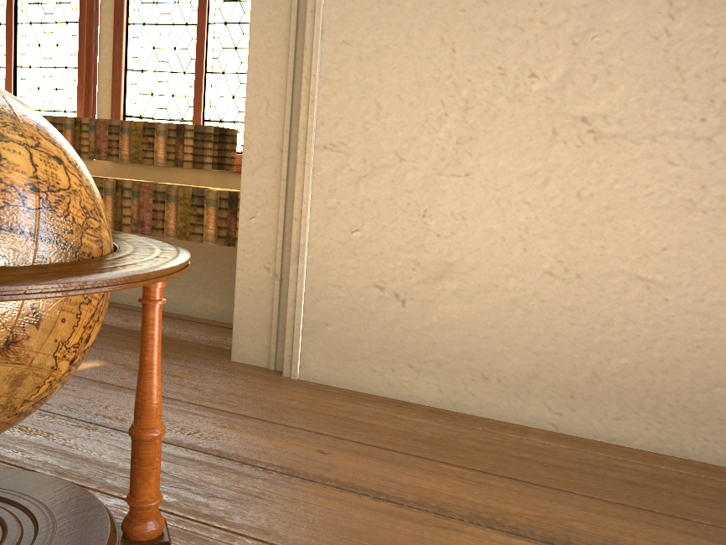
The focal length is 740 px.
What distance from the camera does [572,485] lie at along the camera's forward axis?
3081mm

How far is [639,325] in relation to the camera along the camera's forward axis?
3527 millimetres

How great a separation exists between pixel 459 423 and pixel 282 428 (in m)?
0.91

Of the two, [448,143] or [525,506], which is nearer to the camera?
[525,506]

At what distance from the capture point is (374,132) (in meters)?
4.00

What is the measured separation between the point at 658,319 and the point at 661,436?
0.57m

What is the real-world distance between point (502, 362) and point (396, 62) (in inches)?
65.6

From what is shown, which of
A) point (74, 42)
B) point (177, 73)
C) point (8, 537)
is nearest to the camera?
point (8, 537)

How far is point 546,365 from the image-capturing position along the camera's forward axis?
3.73 m

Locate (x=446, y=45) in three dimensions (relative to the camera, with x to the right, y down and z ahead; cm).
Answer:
(43, -116, 380)

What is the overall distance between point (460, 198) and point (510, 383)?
0.99 m

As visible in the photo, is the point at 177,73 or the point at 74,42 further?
the point at 74,42

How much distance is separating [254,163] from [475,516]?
2.54 metres

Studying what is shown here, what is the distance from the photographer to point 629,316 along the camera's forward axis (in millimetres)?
3542

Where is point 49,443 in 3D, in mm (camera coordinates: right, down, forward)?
(-1300, 711, 3115)

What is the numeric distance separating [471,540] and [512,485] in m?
0.55

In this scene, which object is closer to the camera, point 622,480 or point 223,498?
point 223,498

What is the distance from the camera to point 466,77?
3.77m

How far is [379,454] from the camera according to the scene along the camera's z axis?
10.7 feet

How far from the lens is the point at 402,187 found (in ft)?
13.0

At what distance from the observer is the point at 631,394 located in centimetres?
357

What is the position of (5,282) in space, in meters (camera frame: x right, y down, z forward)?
(-0.62, 0.02, 1.30)

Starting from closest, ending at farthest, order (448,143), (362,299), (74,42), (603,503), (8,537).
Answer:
1. (8,537)
2. (603,503)
3. (448,143)
4. (362,299)
5. (74,42)
